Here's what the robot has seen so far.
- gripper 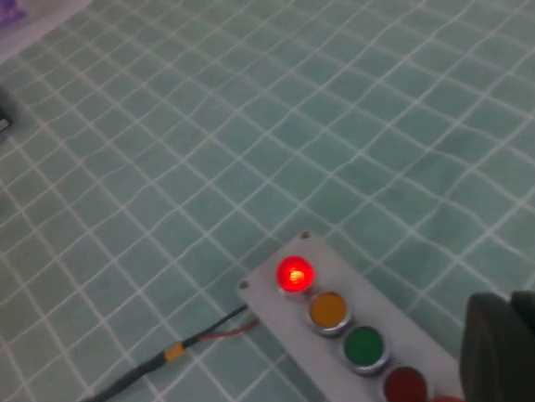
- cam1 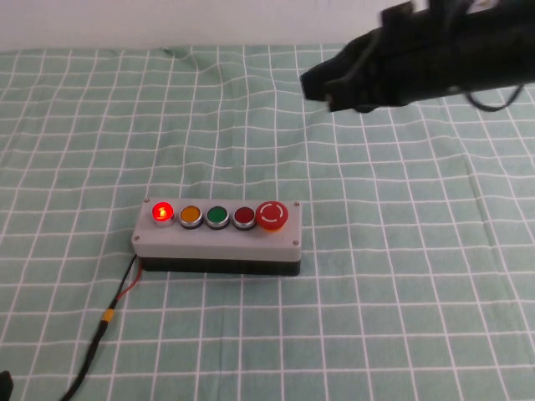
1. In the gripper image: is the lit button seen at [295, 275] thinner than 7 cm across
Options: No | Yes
Yes
